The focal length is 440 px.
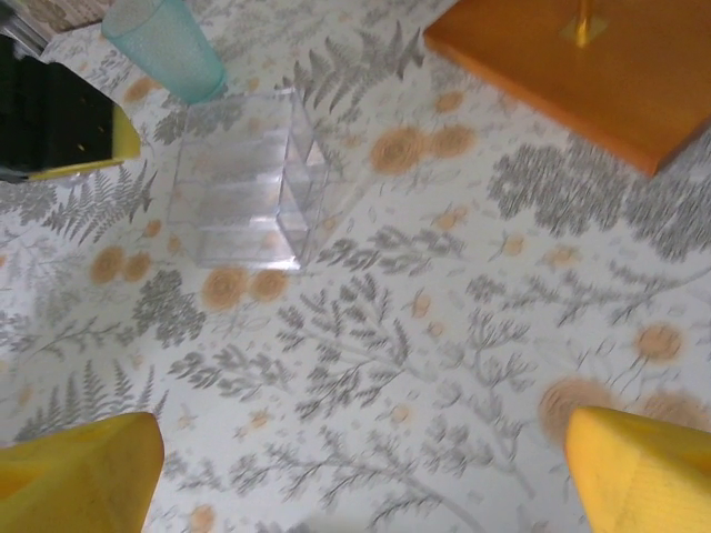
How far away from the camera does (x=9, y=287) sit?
0.451 meters

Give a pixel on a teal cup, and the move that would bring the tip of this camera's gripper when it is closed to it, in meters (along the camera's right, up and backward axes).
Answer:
(167,44), offset (-0.174, 0.235, -0.295)

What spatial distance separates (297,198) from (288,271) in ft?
0.187

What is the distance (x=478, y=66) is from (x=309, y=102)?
154mm

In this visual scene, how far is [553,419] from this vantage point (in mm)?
227

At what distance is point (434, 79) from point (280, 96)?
0.126 metres

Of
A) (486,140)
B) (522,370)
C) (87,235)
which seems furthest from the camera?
(87,235)

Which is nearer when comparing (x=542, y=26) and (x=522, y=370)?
(x=522, y=370)

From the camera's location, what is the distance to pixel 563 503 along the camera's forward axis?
8.32 inches

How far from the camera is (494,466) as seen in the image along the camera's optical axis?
0.228 metres

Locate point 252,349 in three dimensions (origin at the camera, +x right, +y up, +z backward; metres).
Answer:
(-0.076, -0.060, -0.312)

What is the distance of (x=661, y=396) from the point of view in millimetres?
214

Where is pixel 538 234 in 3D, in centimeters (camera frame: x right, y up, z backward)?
(11.2, 2.0, -27.1)

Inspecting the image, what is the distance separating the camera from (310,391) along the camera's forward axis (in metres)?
0.283

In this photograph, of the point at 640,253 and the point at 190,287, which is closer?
the point at 640,253

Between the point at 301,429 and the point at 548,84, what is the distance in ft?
0.921

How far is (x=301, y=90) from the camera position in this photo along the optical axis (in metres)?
0.408

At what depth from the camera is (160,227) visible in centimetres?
40.3
